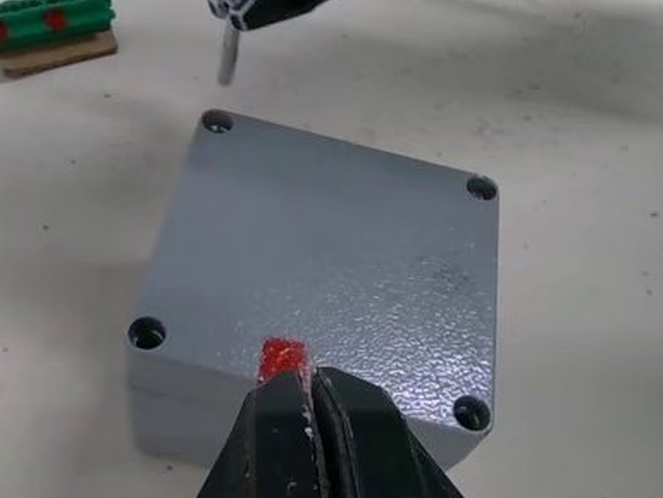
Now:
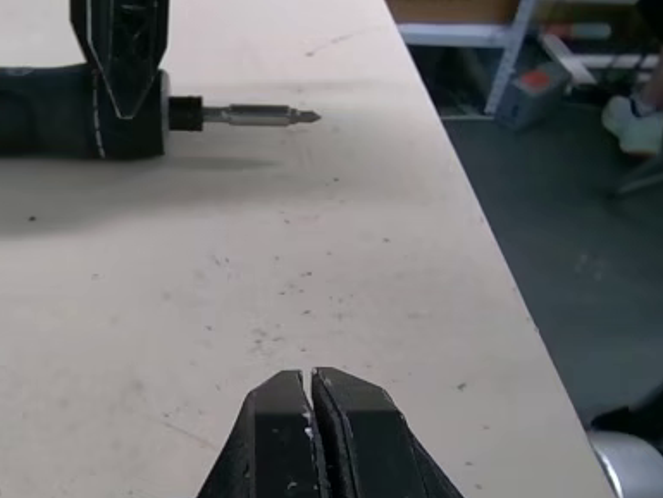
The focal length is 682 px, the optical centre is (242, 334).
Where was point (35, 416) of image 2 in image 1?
hidden
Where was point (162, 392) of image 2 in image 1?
[392, 142]
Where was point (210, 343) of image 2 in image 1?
[439, 118]
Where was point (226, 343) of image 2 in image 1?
[453, 121]
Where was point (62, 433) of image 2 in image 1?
hidden
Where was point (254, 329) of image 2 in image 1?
[479, 118]
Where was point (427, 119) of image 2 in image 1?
out of view
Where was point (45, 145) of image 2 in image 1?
out of view
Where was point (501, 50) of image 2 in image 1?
out of view
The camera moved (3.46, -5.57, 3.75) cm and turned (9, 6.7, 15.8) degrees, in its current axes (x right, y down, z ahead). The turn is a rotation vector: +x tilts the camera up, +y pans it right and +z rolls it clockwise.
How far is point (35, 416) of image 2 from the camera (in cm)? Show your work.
In image 1: hidden, so can't triangulate
Estimated depth ≈ 20.6 cm
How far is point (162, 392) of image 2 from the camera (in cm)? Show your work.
In image 1: (392, 142)
Lens distortion: small
With the camera's turn undone = (392, 142) rotated by (-9, -6.7, -15.8) degrees = (267, 233)
Disparity in y = 233 − 392 = -159 px
Pixels from centre = 233 − 334 = -101 px
Depth = (focal length × move down − pixels from centre × move ahead) ÷ disparity = (682 × (-5.57) − (-101) × 3.75) ÷ (-159) = (-3798.74 − (-378.75)) ÷ (-159) = -3419.99 ÷ (-159) = 21.5 cm
